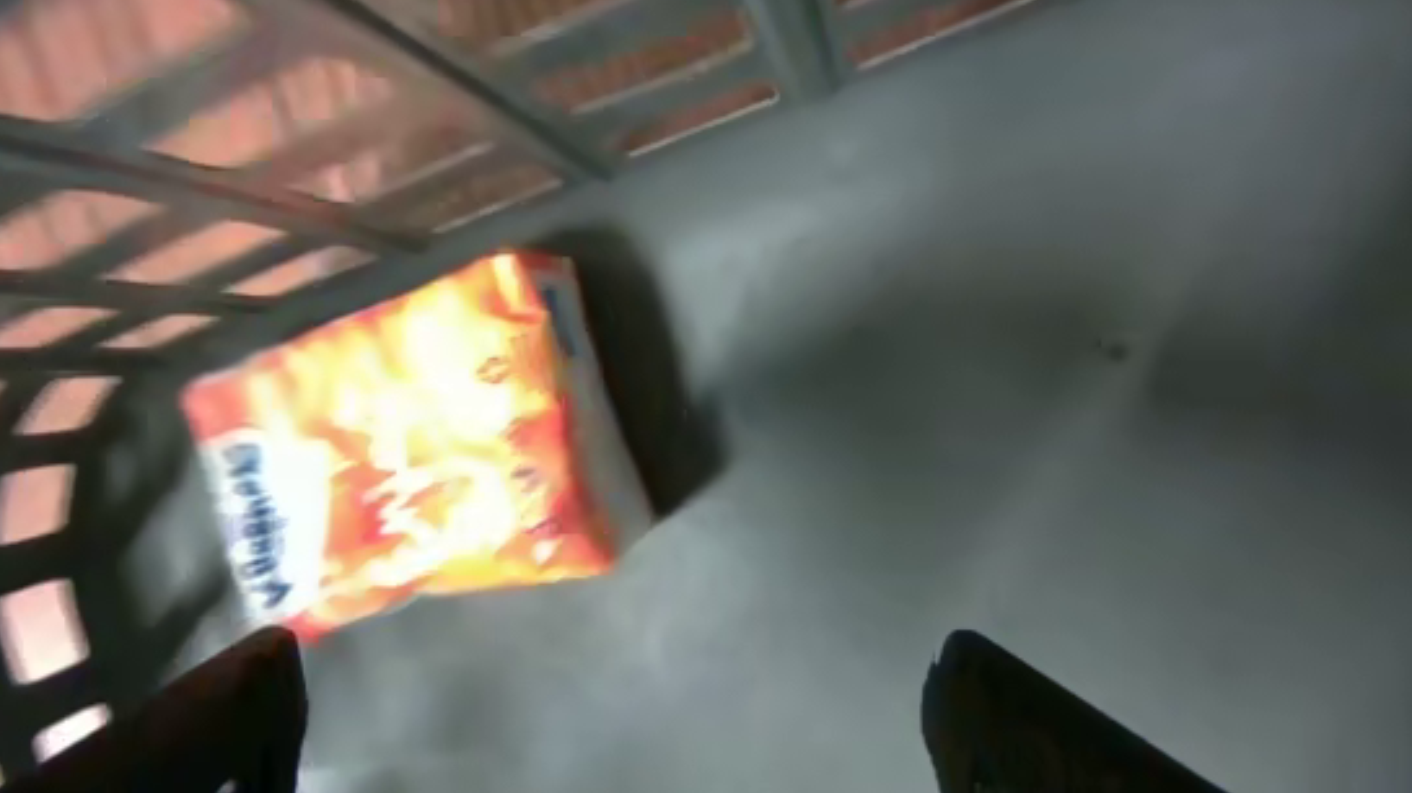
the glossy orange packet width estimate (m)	0.048
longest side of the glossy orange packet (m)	0.075
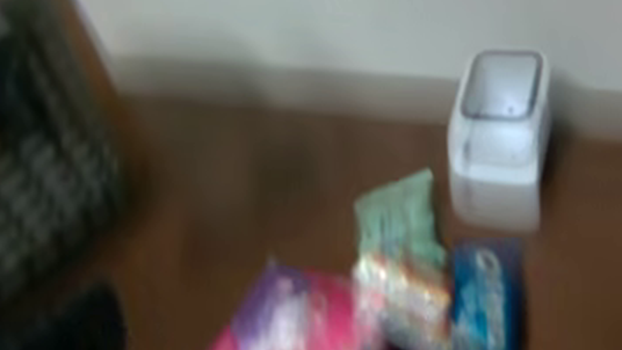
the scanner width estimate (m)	0.090
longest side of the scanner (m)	0.172
